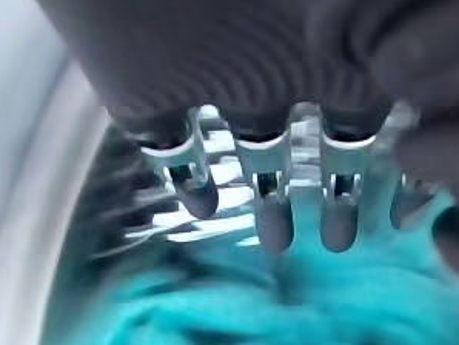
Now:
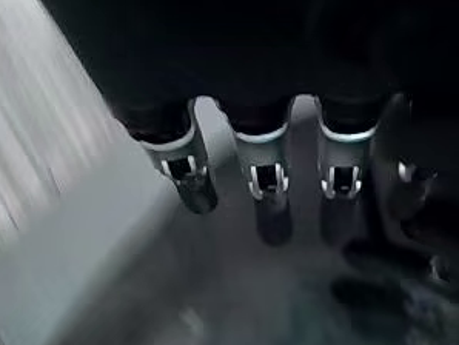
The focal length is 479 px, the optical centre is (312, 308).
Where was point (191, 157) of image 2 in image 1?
on the gripper
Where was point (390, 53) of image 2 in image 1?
on the gripper
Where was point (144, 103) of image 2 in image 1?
on the gripper
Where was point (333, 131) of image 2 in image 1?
on the gripper
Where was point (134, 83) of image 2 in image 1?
on the gripper
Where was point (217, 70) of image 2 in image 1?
on the gripper
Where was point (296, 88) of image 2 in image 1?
on the gripper
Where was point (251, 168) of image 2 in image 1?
on the gripper
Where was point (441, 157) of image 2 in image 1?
on the gripper
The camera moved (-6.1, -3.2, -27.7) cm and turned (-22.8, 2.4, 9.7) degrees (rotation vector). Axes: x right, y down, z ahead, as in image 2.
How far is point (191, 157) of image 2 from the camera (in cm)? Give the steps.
In image 1: it moves with the camera, so can't triangulate
Depth by eye ≈ 15.8 cm
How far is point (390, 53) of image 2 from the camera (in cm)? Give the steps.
In image 1: it moves with the camera, so can't triangulate
Depth by eye ≈ 6.4 cm
